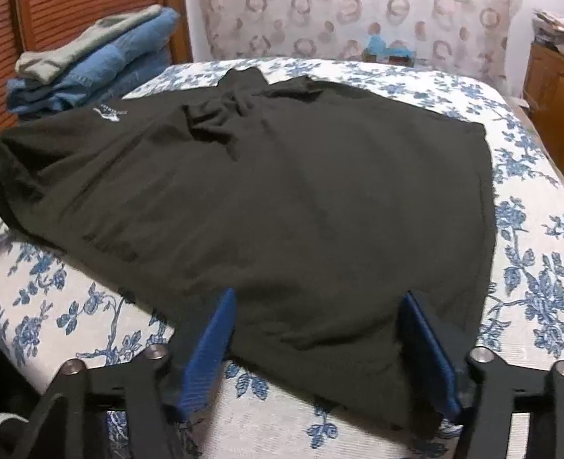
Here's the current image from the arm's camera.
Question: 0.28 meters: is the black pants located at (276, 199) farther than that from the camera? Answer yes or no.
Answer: no

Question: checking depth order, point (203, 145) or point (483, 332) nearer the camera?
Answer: point (483, 332)

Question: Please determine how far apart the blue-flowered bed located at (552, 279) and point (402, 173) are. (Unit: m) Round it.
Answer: 0.12 meters

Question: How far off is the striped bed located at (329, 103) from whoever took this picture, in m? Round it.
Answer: not in view

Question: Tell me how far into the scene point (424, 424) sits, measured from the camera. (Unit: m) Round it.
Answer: 0.09 meters

